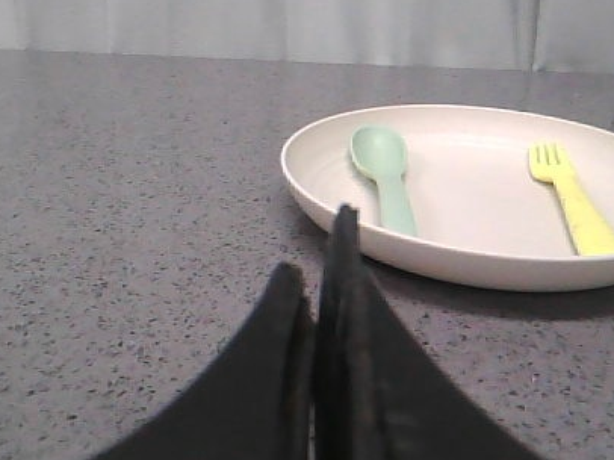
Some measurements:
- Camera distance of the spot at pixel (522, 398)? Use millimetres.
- 274 mm
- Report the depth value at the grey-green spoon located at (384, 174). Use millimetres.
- 433 mm
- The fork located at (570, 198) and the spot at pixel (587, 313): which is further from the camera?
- the fork located at (570, 198)
